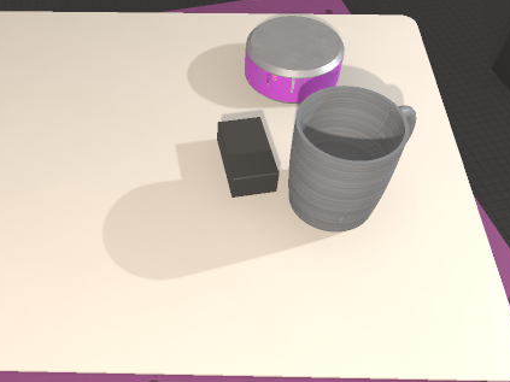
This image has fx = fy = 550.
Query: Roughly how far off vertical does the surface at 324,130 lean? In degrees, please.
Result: 3 deg
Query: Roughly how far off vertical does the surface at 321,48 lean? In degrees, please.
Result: 90 deg
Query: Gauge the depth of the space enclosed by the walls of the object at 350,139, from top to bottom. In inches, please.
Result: 2.7 in
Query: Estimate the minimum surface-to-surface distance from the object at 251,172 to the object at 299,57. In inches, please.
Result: 1.7 in
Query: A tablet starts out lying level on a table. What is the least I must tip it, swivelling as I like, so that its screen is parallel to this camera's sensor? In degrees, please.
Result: 40 deg
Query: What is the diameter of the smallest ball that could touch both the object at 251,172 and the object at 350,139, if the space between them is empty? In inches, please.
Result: 0.3 in
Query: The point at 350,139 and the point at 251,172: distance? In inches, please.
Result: 3.1 in
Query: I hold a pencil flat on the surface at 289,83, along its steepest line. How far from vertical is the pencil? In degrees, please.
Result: 1 deg
